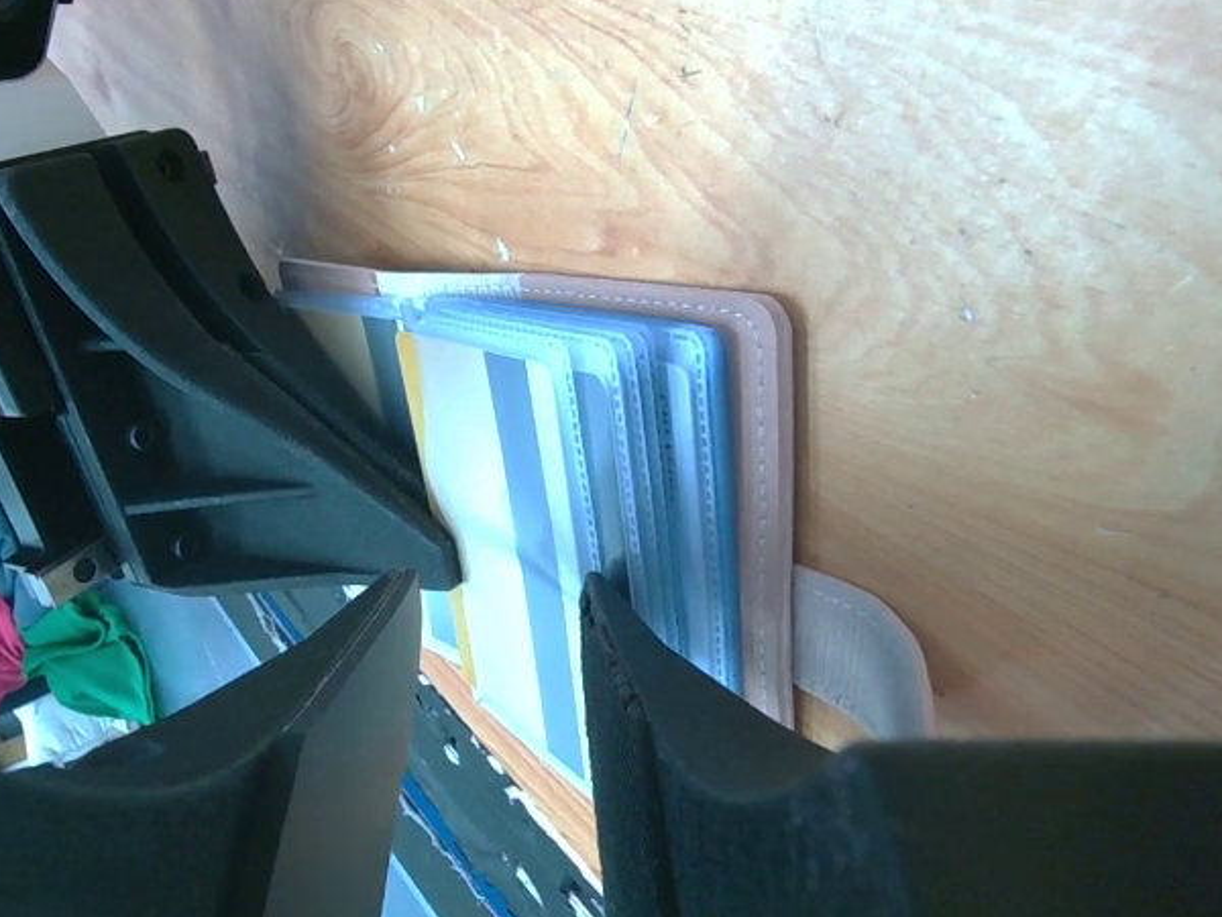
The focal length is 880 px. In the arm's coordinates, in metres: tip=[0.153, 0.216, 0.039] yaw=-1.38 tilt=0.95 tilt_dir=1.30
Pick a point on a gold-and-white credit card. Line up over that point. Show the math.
Gold-and-white credit card: at (500, 469)
Spot straight below the gripper: (564, 557)
Error right in the image ≈ -0.017 m
Error up in the image ≈ 0.010 m
Image right, in the arm's axes = (cos(yaw), sin(yaw)) = (cos(-1.38), sin(-1.38)) = (0.190, -0.982)
Image up, in the arm's axes = (-sin(yaw), cos(yaw)) = (0.982, 0.190)
Move = error right × image right + error up × image up = -0.017 × (0.190, -0.982) + 0.010 × (0.982, 0.190) = (0.007, 0.019) m
Target = tip + move = (0.153, 0.216) + (0.007, 0.019) = (0.160, 0.235) m
Length of the move = √(0.007² + 0.019²) = 0.02025 m
Lined up to begin with (within 0.02 m)? 0.02025 ≥ 0.02, so no
